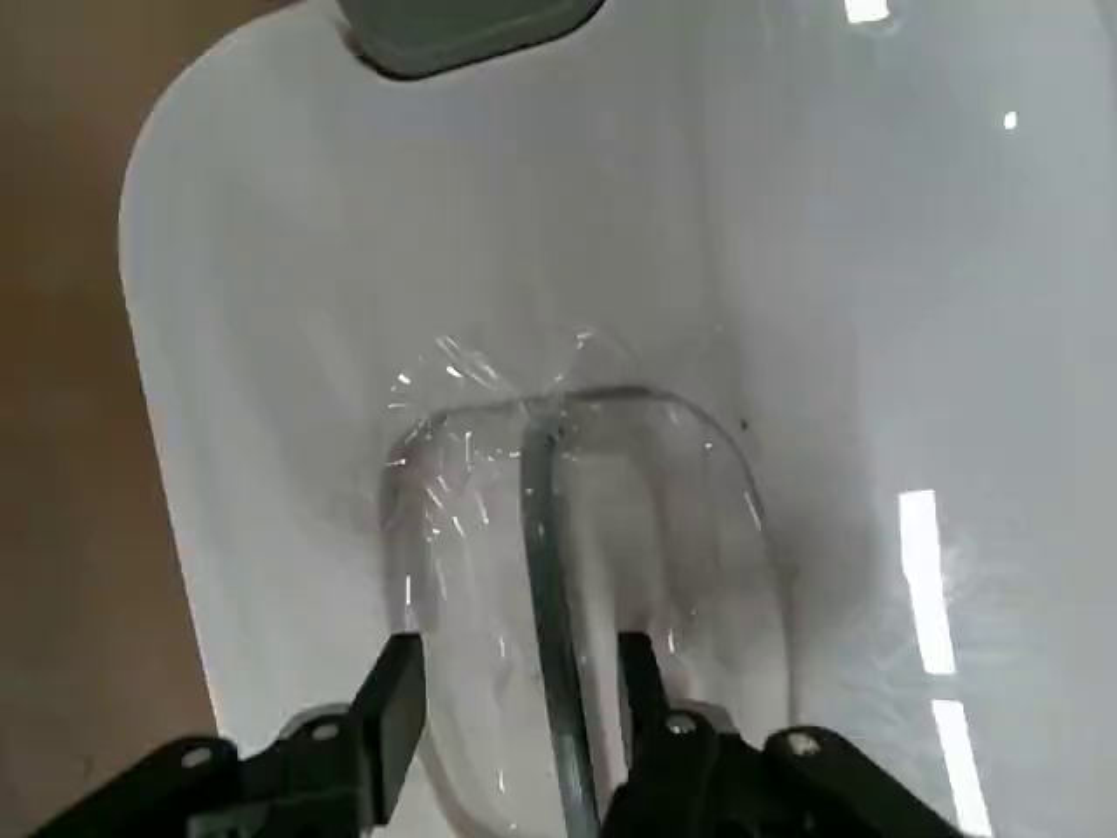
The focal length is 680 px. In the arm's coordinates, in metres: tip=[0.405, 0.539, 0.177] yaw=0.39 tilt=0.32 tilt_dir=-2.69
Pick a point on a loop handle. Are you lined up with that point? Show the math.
Loop handle: pixel (555, 631)
Going straight down, the gripper lands at: (555, 619)
Offset right in the image ≈ 0.000 m
Offset up in the image ≈ -0.003 m
Image right, in the arm's axes = (cos(yaw), sin(yaw)) = (cos(0.39), sin(0.39)) = (0.925, 0.380)
Image up, in the arm's axes = (-sin(yaw), cos(yaw)) = (-0.380, 0.925)
Move = offset right * image right + offset up * image up = 0.000 * (0.925, 0.380) + (-0.003) * (-0.380, 0.925) = (0.001, -0.003) m
Goal = tip + move = (0.405, 0.539) + (0.001, -0.003) = (0.406, 0.536) m
Length of the move = sqrt(0.001^2 + (-0.003)^2) = 0.003 m
Lined up (within 0.02 m)? 0.003 < 0.02, so yes
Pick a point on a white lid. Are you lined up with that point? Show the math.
White lid: pixel (299, 386)
Going straight down, the gripper lands at: (555, 619)
Offset right in the image ≈ -0.079 m
Offset up in the image ≈ 0.060 m
Image right, in the arm's axes = (cos(yaw), sin(yaw)) = (cos(0.39), sin(0.39)) = (0.925, 0.380)
Image up, in the arm's axes = (-sin(yaw), cos(yaw)) = (-0.380, 0.925)
Move = offset right * image right + offset up * image up = -0.079 * (0.925, 0.380) + 0.060 * (-0.380, 0.925) = (-0.096, 0.025) m
Goal = tip + move = (0.405, 0.539) + (-0.096, 0.025) = (0.309, 0.564) m
Length of the move = sqrt((-0.096)^2 + 0.025^2) = 0.099 m
Lined up (within 0.02 m)? 0.099 >= 0.02, so no
